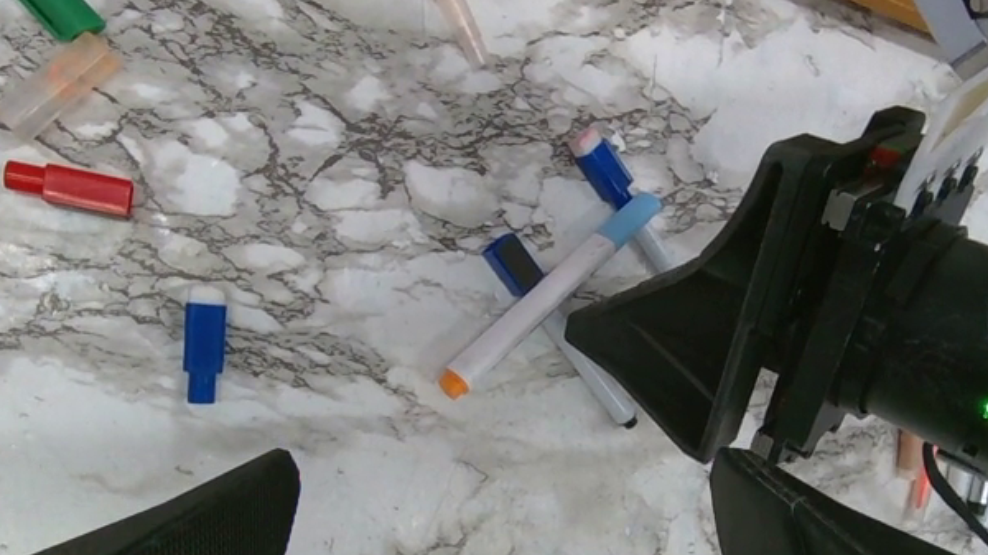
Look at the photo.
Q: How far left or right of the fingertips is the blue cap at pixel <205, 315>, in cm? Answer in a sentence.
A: The left-right offset of the blue cap at pixel <205, 315> with respect to the end effector is 10.4 cm to the left.
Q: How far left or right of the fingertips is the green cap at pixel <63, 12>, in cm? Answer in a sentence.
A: The left-right offset of the green cap at pixel <63, 12> with respect to the end effector is 13.7 cm to the left.
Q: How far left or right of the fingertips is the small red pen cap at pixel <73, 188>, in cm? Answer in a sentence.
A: The left-right offset of the small red pen cap at pixel <73, 188> with respect to the end effector is 13.6 cm to the left.
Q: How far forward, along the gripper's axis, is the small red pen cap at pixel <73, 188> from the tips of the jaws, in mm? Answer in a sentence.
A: For the fingertips to be even with the small red pen cap at pixel <73, 188>, the arm must advance 104 mm.
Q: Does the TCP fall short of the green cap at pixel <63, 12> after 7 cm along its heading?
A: Yes
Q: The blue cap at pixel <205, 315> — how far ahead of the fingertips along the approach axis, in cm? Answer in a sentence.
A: Only counting the approach direction, the blue cap at pixel <205, 315> is forward of the fingertip plane by 8.8 cm.
